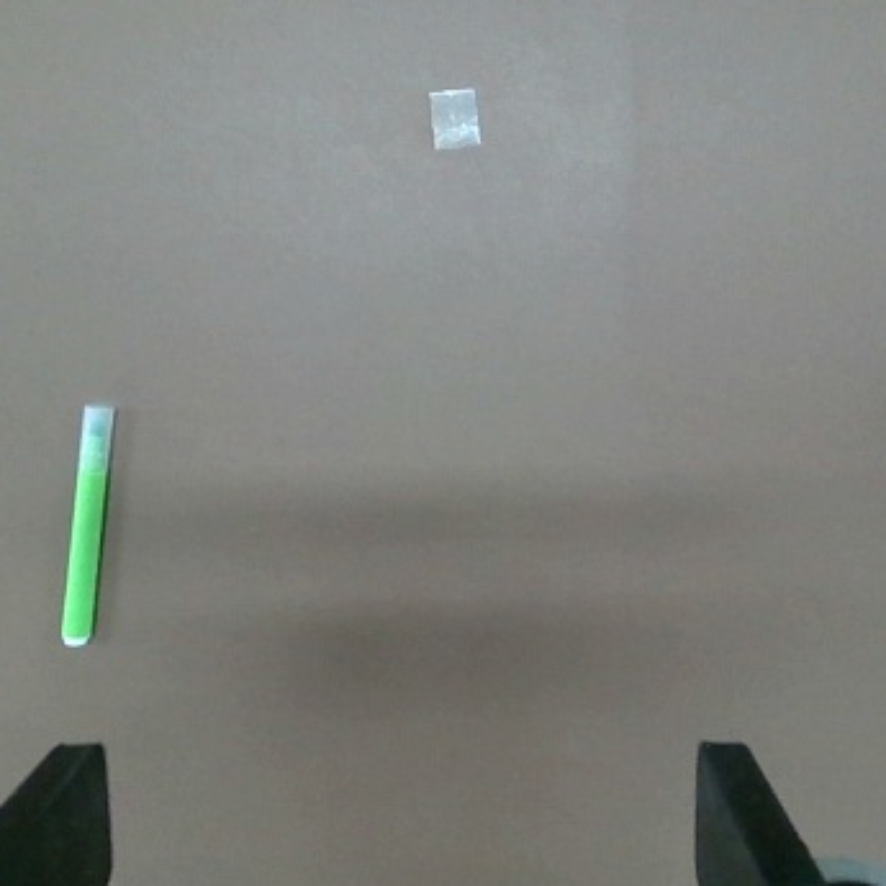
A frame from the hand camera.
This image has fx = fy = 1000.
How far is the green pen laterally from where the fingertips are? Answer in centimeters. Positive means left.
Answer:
+19.4
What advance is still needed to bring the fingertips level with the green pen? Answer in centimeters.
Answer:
36.7
